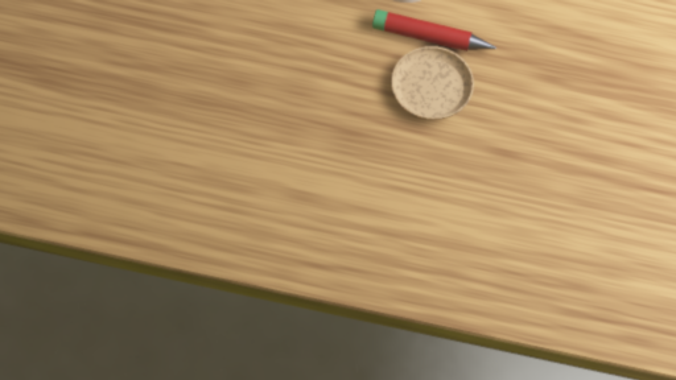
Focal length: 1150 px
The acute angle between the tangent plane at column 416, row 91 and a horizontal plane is 0°.
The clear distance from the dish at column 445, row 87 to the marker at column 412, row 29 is 6 millimeters.
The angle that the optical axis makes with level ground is 65°.
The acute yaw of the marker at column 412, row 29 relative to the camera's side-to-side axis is 15°.
